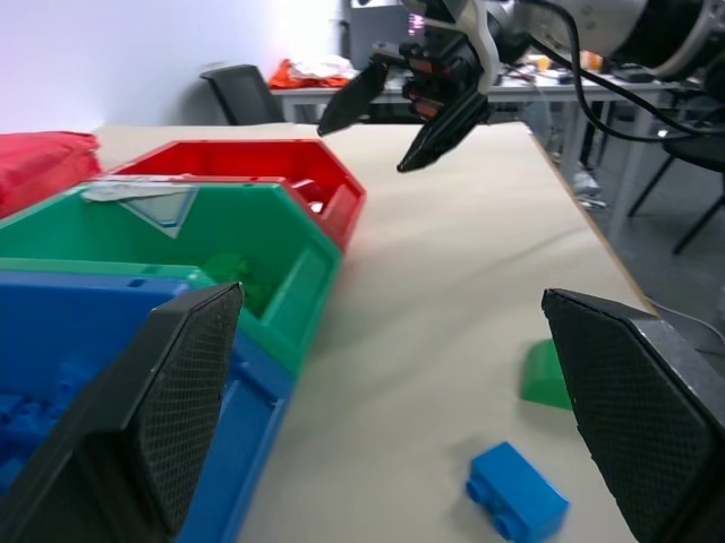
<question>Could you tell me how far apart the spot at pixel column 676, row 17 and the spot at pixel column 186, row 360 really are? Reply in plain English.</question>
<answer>Estimated: 36.5cm.</answer>
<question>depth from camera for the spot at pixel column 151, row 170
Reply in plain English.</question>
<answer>Roughly 35.6cm.</answer>
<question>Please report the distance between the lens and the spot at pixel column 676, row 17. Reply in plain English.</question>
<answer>28.6cm from the camera.</answer>
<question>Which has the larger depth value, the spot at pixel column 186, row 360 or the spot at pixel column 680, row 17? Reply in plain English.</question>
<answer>It's the spot at pixel column 680, row 17.</answer>
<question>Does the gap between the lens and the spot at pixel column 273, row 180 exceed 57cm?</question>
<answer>no</answer>
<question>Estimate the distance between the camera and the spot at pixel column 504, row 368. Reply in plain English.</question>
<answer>Close to 24.1cm.</answer>
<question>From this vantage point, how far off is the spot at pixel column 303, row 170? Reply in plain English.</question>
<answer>Maybe 39.3cm.</answer>
